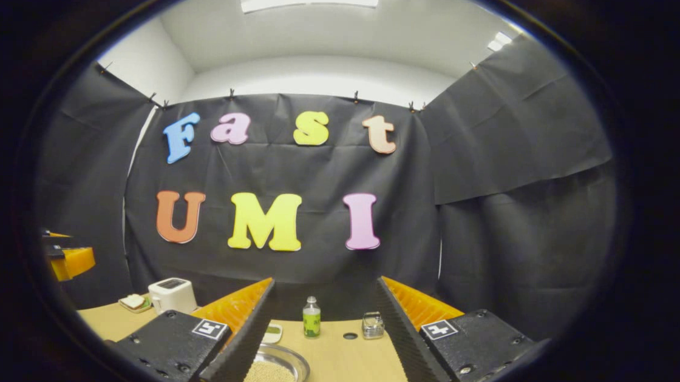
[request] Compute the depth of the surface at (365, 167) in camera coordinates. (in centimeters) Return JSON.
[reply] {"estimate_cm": 101.3}
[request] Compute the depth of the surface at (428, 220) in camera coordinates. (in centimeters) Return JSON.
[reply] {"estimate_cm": 96.8}
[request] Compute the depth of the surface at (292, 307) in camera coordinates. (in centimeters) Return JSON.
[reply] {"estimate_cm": 75.6}
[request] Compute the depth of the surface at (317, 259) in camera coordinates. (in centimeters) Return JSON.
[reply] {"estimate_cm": 85.1}
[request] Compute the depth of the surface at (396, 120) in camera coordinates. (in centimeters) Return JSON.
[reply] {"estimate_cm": 113.0}
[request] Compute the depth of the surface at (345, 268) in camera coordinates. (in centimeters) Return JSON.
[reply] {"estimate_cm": 85.7}
